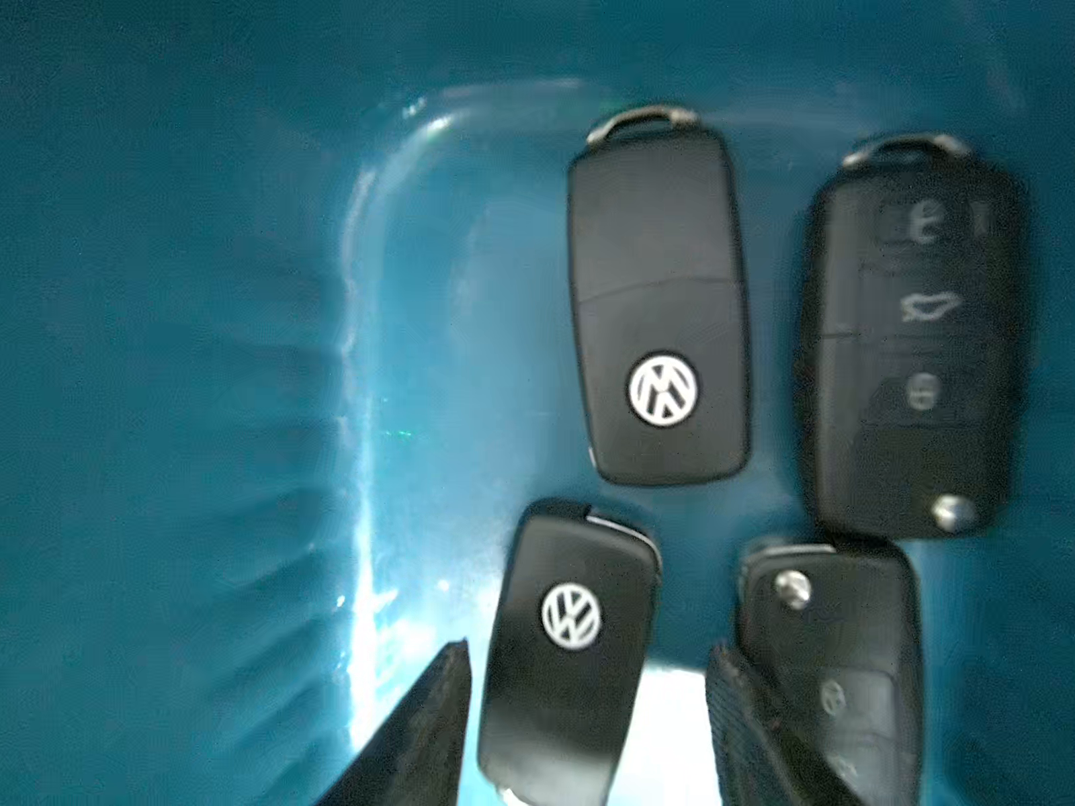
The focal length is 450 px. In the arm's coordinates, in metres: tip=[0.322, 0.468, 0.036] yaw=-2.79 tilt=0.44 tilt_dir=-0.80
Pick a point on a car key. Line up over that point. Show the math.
Car key: pixel (569, 669)
Going straight down, the gripper lands at: (606, 663)
Error right in the image ≈ -0.006 m
Error up in the image ≈ 0.001 m
Image right, in the arm's axes = (cos(yaw), sin(yaw)) = (cos(-2.79), sin(-2.79)) = (-0.939, -0.344)
Image up, in the arm's axes = (-sin(yaw), cos(yaw)) = (0.344, -0.939)
Move = error right × image right + error up × image up = -0.006 × (-0.939, -0.344) + 0.001 × (0.344, -0.939) = (0.006, 0.001) m
Goal = tip + move = (0.322, 0.468) + (0.006, 0.001) = (0.328, 0.469) m
Length of the move = √(0.006² + 0.001²) = 0.006 m
Already lined up (within 0.02 m)? 0.006 < 0.02, so yes
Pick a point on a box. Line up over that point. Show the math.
Box: pixel (186, 349)
Going straight down, the gripper lands at: (606, 663)
Error right in the image ≈ -0.067 m
Error up in the image ≈ 0.060 m
Image right, in the arm's axes = (cos(yaw), sin(yaw)) = (cos(-2.79), sin(-2.79)) = (-0.939, -0.344)
Image up, in the arm's axes = (-sin(yaw), cos(yaw)) = (0.344, -0.939)
Move = error right × image right + error up × image up = -0.067 × (-0.939, -0.344) + 0.060 × (0.344, -0.939) = (0.084, -0.033) m
Goal = tip + move = (0.322, 0.468) + (0.084, -0.033) = (0.406, 0.435) m
Length of the move = √(0.084² + (-0.033)²) = 0.090 m
Already lined up (within 0.02 m)? 0.090 ≥ 0.02, so no
